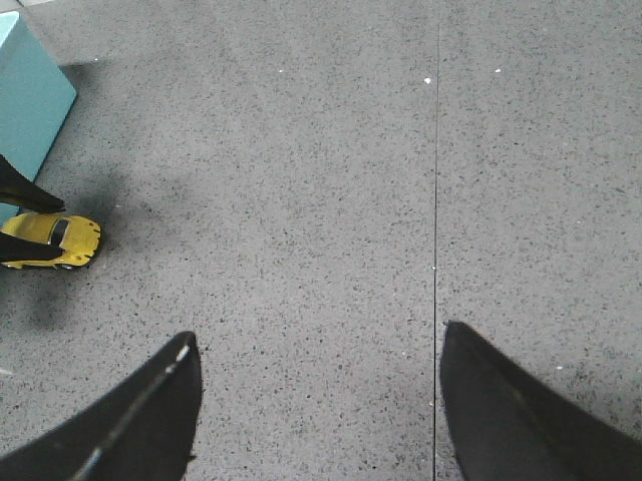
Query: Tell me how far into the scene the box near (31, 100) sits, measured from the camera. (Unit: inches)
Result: 19.8 in
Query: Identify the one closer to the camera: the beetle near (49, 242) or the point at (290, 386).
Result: the point at (290, 386)
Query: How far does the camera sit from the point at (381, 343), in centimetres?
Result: 33.6 cm
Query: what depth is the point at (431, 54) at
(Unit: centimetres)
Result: 45.8 cm
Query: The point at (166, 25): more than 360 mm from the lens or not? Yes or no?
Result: yes
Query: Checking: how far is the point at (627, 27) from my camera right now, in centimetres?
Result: 41.2 cm
